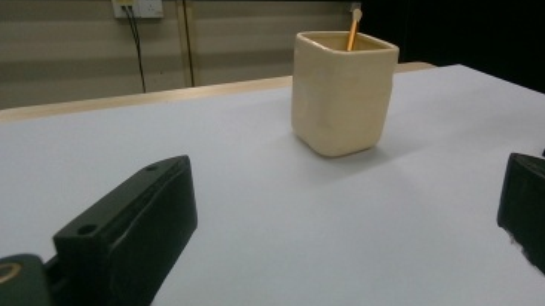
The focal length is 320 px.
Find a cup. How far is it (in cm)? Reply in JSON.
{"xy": [342, 79], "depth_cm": 27.9}
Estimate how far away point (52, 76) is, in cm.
114.4
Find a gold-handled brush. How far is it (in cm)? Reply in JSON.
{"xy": [357, 14], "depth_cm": 34.5}
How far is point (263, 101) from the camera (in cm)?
44.0
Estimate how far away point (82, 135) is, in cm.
32.9
